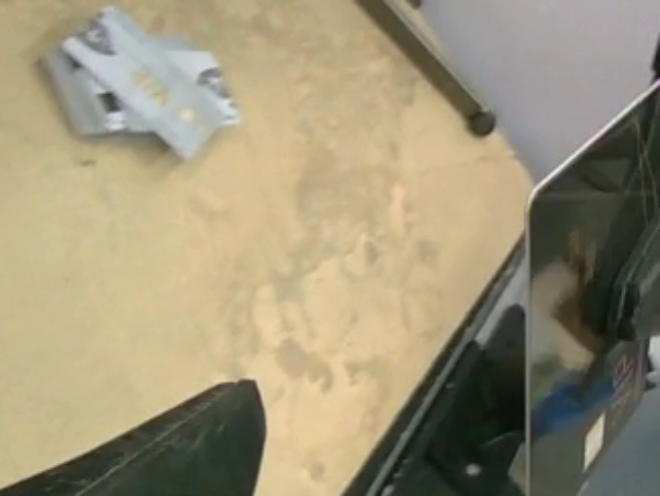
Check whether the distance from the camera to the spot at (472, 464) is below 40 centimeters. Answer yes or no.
no
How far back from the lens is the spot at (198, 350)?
roughly 0.555 meters
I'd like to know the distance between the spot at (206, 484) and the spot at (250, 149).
roughly 0.535 meters
